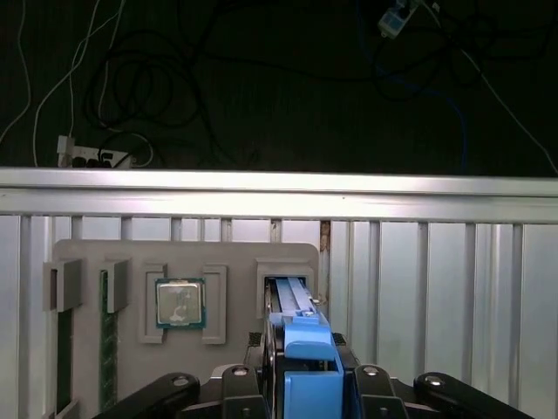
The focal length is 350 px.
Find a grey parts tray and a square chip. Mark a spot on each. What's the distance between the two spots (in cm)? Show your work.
Grey parts tray: pixel (233, 270), depth ≈ 26.6 cm
Square chip: pixel (180, 310), depth ≈ 25.4 cm
Offset in the image plane ≈ 4.7 cm
Depth offset = 26.6 - 25.4 = 1.2 cm
Straight-line distance = √(offset in the image plane² + depth offset²) = √(4.7² + 1.2²) = 4.9 cm
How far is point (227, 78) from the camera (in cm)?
110.3
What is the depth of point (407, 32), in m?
1.11
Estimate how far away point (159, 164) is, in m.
1.10
